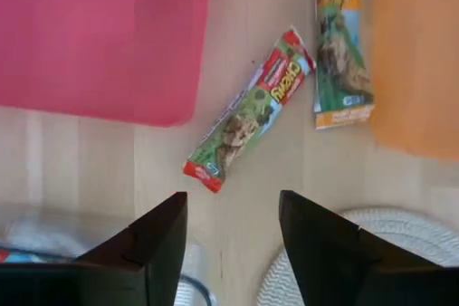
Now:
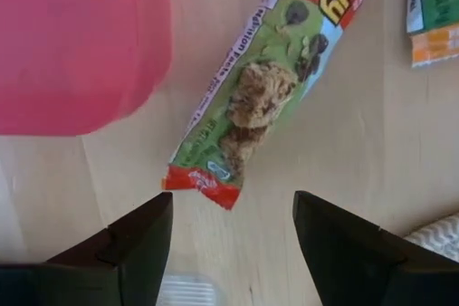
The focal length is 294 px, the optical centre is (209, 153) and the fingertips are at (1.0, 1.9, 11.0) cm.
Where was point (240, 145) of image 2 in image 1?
[226, 154]
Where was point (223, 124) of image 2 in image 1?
[219, 141]
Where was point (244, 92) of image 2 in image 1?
[231, 127]
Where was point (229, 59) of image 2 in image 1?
[225, 111]
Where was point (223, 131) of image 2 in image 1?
[218, 145]
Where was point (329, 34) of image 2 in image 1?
[275, 107]
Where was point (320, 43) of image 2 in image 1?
[270, 109]
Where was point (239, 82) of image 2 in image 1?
[229, 122]
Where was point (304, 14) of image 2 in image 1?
[263, 96]
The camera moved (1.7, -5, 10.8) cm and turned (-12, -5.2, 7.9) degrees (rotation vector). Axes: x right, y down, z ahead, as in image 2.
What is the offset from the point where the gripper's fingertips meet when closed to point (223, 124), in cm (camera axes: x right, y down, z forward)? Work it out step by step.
In image 1: (219, 141)
Lens distortion: small
Without the rotation = (219, 141) rotated by (12, 5.2, -7.9) degrees = (240, 74)
Parallax in y = 74 − 124 = -50 px
Pixels from centre = 74 − 153 = -79 px
Depth = (focal length × move down − pixels from centre × move ahead) ÷ parallax = (294 × (-5) − (-79) × 10.8) ÷ (-50) = (-1470 − (-853.2)) ÷ (-50) = -616.8 ÷ (-50) = 12.3 cm
Right of the camera = (x − centre x) × depth ÷ focal length = (223 − 209) × 12.3 ÷ 294 = 0.6 cm
Down from the camera = (y − centre y) × depth ÷ focal length = (124 − 153) × 12.3 ÷ 294 = -1.2 cm
From the fingertips = (right, down, depth) − fingertips = (0.6, -1.2, 12.3) − (1.0, 1.9, 11.0) = (-0.4, -3.1, 1.3) cm
Between the fingers? no
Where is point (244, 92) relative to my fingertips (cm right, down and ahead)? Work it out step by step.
In image 1: (231, 127)
Lens distortion: small
Without the rotation = (231, 127) rotated by (12, 5.2, -7.9) degrees = (251, 57)
Parallax in y = 57 − 92 = -35 px
Pixels from centre = 57 − 153 = -96 px
Depth = (focal length × move down − pixels from centre × move ahead) ÷ parallax = (294 × (-5) − (-96) × 10.8) ÷ (-35) = (-1470 − (-1036.8)) ÷ (-35) = -433.2 ÷ (-35) = 12.4 cm
Right of the camera = (x − centre x) × depth ÷ focal length = (244 − 209) × 12.4 ÷ 294 = 1.5 cm
Down from the camera = (y − centre y) × depth ÷ focal length = (92 − 153) × 12.4 ÷ 294 = -2.6 cm
From the fingertips = (right, down, depth) − fingertips = (1.5, -2.6, 12.4) − (1.0, 1.9, 11.0) = (0.5, -4.5, 1.4) cm
Between the fingers? no
